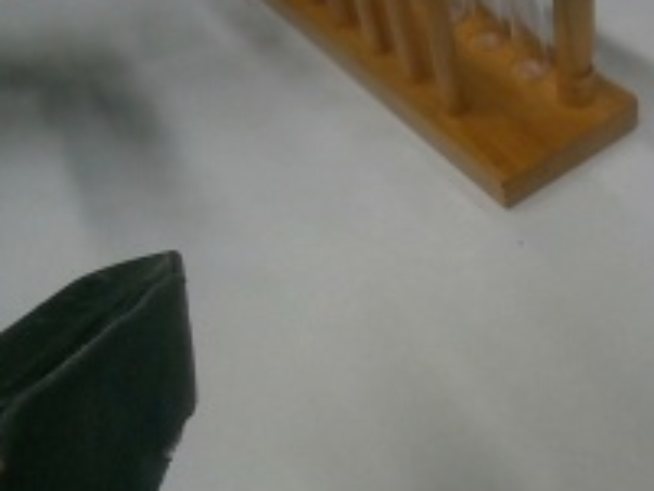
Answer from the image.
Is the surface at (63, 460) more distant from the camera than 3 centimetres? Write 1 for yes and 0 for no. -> 1
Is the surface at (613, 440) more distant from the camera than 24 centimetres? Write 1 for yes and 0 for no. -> 0
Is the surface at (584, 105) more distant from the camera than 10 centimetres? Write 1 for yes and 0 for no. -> 1
